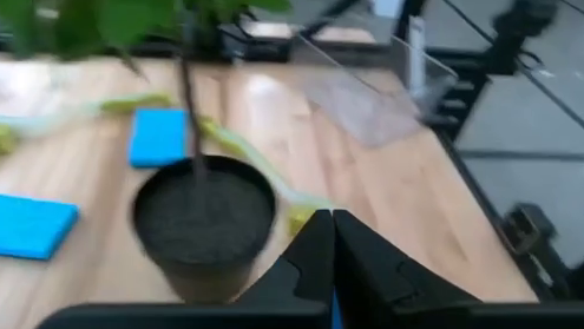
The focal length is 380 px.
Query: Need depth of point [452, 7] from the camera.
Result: 373.5 cm.
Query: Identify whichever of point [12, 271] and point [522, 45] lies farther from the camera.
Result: Point [522, 45].
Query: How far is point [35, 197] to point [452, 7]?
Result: 412.6 cm.
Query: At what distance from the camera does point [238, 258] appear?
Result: 28.7 cm.
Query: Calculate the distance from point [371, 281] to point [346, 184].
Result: 43.4 cm.
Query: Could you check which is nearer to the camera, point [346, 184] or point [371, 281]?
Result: Point [371, 281].
